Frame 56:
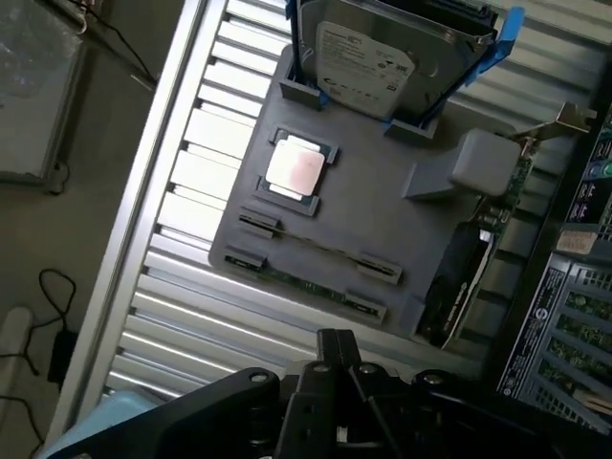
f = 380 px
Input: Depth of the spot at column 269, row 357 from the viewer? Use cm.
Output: 34.7
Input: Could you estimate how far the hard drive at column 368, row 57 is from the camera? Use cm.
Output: 22.4
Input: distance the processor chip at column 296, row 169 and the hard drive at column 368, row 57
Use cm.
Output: 11.4
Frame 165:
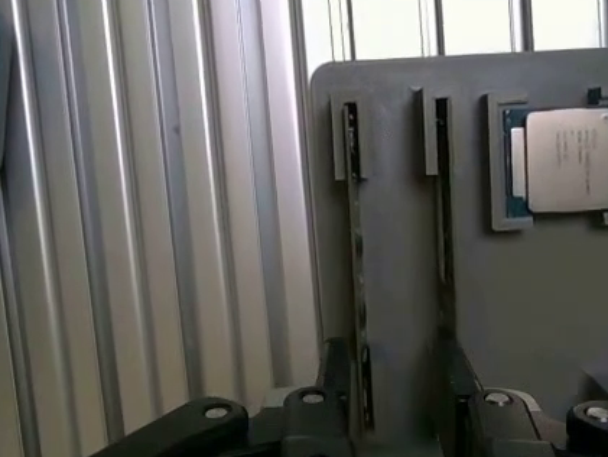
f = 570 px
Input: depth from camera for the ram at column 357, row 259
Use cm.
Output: 24.2
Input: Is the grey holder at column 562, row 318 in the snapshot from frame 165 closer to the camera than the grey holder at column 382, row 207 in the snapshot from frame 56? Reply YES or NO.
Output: YES.
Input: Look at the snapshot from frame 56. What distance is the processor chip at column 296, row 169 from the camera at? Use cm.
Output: 31.5
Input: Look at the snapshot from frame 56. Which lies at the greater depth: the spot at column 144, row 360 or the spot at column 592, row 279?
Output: spot at column 144, row 360
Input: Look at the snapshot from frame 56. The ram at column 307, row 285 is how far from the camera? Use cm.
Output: 33.4
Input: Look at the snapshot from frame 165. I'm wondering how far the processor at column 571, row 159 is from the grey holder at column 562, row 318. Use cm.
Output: 7.2
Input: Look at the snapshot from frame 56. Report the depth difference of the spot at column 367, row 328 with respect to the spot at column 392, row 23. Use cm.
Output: 15.8
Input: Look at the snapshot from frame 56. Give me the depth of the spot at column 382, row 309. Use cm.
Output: 31.1
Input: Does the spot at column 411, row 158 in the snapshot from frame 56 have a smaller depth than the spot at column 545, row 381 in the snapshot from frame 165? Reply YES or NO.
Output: NO.
